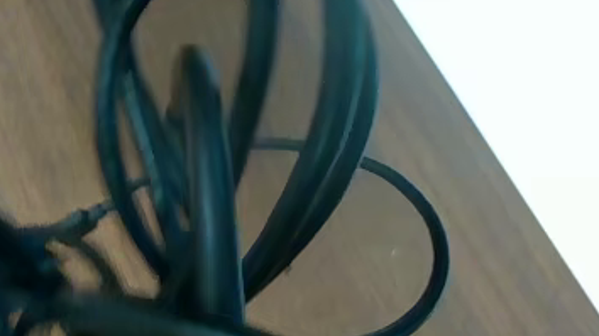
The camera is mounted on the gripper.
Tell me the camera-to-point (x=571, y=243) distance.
61.2 cm

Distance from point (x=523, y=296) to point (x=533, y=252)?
5.6 cm

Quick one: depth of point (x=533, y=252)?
60.9 cm

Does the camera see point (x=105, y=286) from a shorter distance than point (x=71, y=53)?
yes

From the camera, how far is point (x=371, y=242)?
52.6 cm

